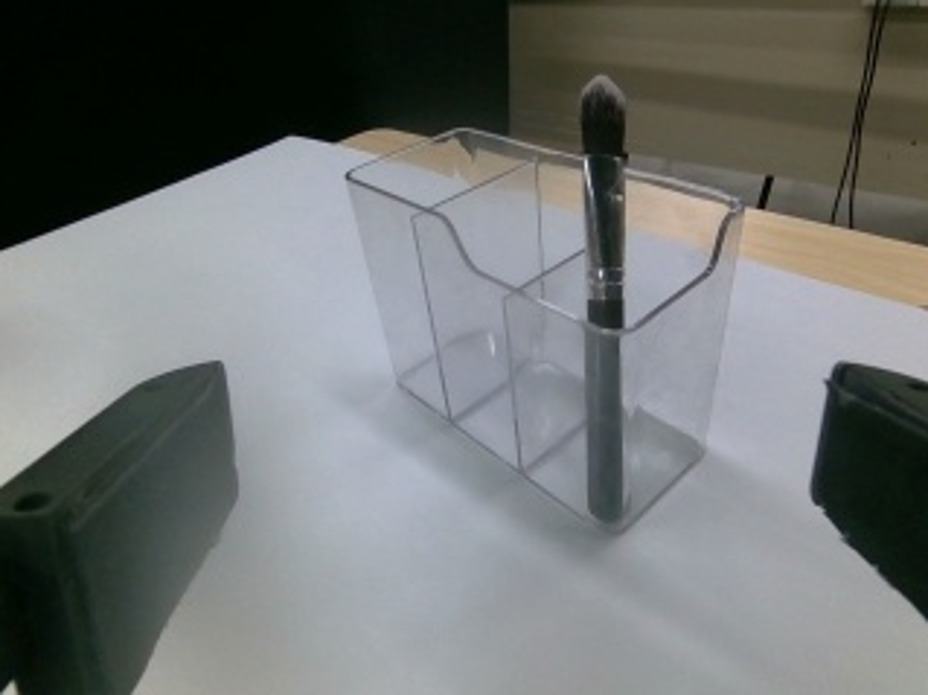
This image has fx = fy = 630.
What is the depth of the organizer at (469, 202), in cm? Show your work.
True size ~ 13.1 cm
Edges: (373, 287), (715, 373)
Size in the image = sqrt((715 - 373)**2 + (373 - 287)**2) = 353 px
Distance = focal length * true size / size in the image = 630 * 13.1 / 353 = 23.4 cm
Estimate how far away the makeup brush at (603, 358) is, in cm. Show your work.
True size ~ 14.2 cm
Edges: (601, 77), (605, 521)
Size in the image = sqrt((605 - 601)**2 + (521 - 77)**2) = 444 px
Distance = focal length * true size / size in the image = 630 * 14.2 / 444 = 20.1 cm
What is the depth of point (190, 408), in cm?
7.2
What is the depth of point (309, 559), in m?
0.219
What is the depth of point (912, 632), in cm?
17.5
